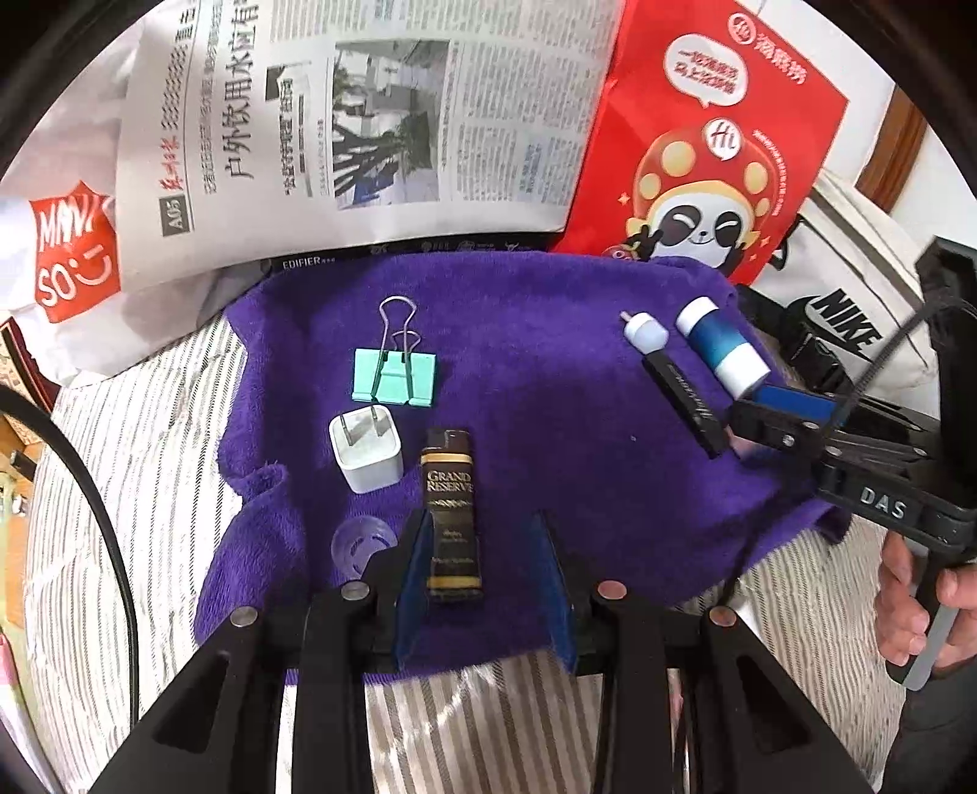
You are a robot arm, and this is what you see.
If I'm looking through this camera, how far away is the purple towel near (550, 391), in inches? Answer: Estimated at 8.2 in.
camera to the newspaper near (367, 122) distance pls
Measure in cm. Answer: Roughly 14.4 cm.
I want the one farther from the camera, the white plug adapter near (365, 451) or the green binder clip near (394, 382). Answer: The green binder clip is further.
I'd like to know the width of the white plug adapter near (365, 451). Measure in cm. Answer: Just about 2.8 cm.
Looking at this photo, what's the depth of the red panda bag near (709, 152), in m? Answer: About 0.177 m.
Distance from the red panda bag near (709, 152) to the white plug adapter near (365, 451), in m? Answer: Around 0.293 m, point to point.
